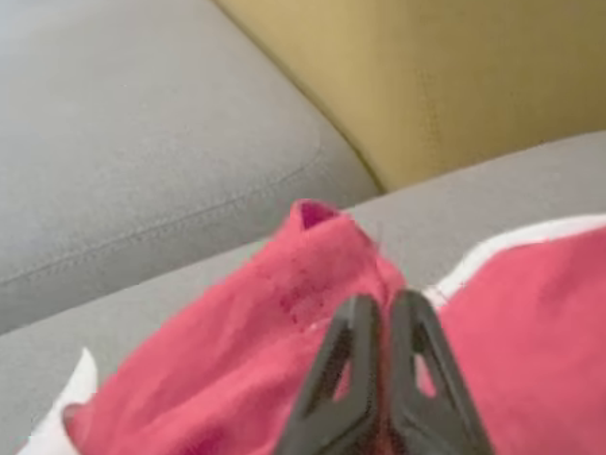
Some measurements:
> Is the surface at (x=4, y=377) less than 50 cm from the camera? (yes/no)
Yes
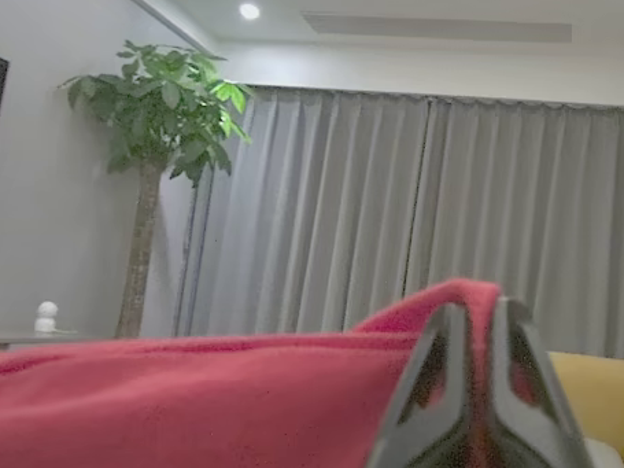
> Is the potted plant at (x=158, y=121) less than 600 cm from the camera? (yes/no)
Yes
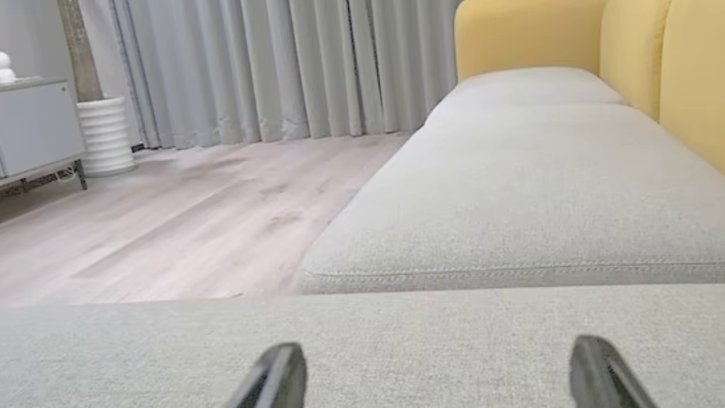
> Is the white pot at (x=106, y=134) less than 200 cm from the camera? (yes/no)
No
